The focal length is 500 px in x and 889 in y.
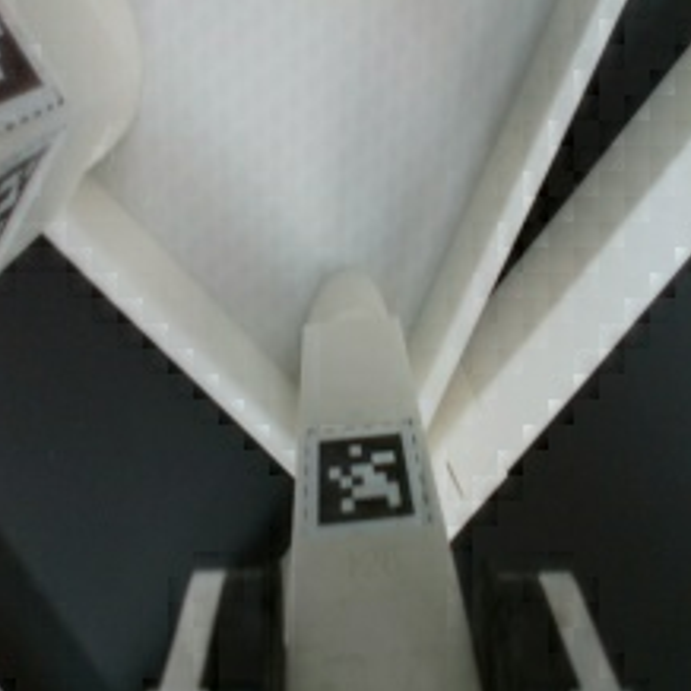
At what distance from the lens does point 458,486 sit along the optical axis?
0.586 feet

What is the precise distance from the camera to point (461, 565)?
0.221m

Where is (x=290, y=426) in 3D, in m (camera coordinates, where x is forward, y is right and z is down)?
(0.177, -0.020, 0.016)

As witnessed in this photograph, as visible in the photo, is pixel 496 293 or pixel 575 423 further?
pixel 575 423

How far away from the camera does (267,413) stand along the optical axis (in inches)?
6.80

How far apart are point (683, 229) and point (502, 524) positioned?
0.311 feet

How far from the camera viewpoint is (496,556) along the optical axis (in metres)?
0.222

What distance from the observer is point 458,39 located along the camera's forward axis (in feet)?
0.552

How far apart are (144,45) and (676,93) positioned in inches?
7.05

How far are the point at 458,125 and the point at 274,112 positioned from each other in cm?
6.4

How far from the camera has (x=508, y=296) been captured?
0.602 feet

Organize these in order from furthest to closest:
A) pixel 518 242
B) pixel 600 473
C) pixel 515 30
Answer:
1. pixel 600 473
2. pixel 518 242
3. pixel 515 30

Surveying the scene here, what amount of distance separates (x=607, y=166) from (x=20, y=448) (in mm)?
228

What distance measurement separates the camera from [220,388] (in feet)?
0.547

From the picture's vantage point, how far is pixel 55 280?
0.602ft

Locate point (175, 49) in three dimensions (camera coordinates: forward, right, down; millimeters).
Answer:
(165, -55, -55)

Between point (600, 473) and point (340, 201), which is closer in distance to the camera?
point (340, 201)

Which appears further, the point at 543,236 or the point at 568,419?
the point at 568,419

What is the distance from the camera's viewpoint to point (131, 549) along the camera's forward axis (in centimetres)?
21.0

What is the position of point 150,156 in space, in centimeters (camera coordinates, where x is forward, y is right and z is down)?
(17.2, -6.6, -3.6)

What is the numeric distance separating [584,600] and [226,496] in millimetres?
163

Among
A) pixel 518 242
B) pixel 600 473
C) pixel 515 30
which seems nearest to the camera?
pixel 515 30

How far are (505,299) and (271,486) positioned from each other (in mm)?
102
